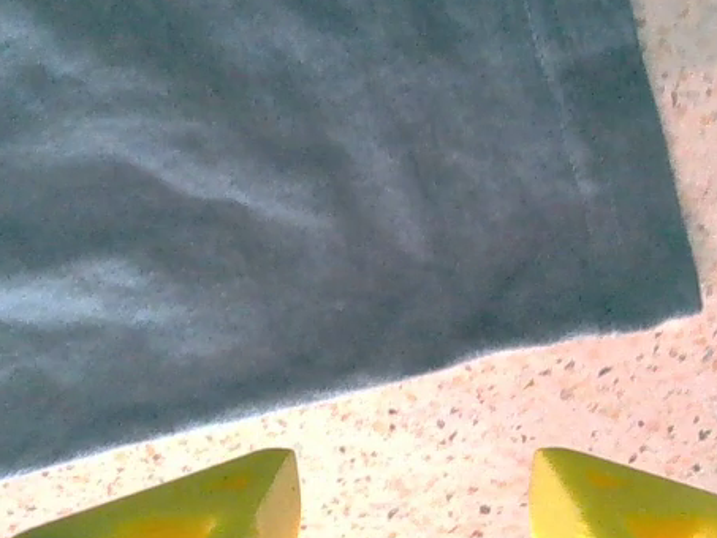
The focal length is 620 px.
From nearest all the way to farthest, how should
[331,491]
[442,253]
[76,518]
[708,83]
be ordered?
[76,518], [708,83], [442,253], [331,491]

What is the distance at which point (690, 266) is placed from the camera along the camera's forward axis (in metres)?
0.15

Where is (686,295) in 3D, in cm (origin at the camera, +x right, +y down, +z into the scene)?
(8.2, 0.7, 15.0)

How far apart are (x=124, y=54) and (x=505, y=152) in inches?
3.70

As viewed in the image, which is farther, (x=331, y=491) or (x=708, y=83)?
(x=331, y=491)

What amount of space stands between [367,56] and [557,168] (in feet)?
0.17

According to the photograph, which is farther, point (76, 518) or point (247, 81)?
point (247, 81)

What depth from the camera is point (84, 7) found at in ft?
0.48

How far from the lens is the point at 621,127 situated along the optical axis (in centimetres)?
13.7

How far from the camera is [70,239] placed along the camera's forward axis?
0.17 metres

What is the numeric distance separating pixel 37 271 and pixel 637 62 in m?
0.17

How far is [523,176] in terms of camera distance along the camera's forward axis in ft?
0.48

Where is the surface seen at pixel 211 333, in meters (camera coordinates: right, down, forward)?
(-0.041, 0.018, 0.179)

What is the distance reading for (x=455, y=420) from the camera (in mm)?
176

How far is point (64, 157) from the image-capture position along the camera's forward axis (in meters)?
0.16

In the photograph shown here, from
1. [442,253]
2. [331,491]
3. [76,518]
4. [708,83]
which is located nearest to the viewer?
[76,518]

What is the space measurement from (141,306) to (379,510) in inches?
3.72

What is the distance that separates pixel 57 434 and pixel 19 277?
5.5 cm

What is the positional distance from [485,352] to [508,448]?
0.107ft

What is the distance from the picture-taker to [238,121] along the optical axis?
0.15 meters

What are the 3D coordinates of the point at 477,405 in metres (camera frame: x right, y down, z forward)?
(0.033, 0.038, 0.173)

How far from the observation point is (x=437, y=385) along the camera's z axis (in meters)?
0.17

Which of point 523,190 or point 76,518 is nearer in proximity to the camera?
point 76,518
